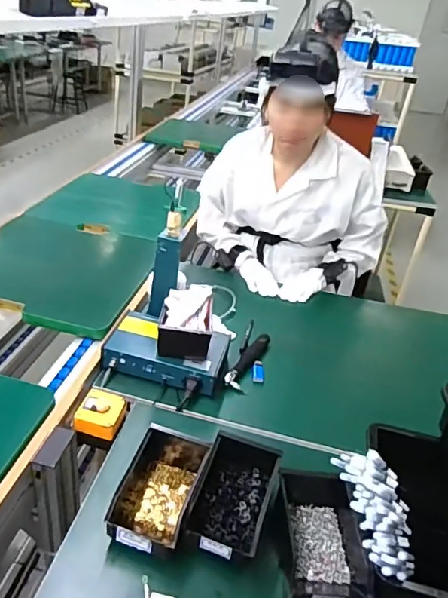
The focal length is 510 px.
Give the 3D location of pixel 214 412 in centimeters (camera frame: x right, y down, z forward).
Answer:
(-2.0, 21.8, 95.7)

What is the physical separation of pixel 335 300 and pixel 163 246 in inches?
21.31

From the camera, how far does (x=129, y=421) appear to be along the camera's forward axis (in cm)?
89.0

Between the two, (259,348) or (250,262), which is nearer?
(259,348)

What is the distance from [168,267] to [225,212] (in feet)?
1.289

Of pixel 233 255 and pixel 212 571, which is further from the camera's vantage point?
pixel 233 255

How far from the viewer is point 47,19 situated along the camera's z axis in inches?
51.96

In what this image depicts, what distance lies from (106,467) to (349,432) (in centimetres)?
46.4

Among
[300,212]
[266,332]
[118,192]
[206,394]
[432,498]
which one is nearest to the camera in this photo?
[432,498]

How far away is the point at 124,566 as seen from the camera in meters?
0.676

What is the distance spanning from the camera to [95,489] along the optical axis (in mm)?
748

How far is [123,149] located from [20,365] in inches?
46.89

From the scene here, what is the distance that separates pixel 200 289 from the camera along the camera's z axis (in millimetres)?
1052

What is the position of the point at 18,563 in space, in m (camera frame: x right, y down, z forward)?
(-0.415, 0.535, 0.961)

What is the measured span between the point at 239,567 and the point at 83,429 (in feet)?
1.074

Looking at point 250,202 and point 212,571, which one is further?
point 250,202

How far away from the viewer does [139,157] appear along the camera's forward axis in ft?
7.786

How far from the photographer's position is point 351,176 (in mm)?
1338

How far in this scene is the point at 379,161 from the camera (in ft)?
7.275

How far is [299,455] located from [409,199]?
182.3 centimetres

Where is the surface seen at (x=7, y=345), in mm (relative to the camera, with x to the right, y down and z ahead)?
(-678, 146, 1512)

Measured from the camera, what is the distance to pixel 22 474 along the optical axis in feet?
2.377

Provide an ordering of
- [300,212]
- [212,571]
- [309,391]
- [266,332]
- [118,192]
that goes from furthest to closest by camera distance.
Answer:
[118,192], [300,212], [266,332], [309,391], [212,571]
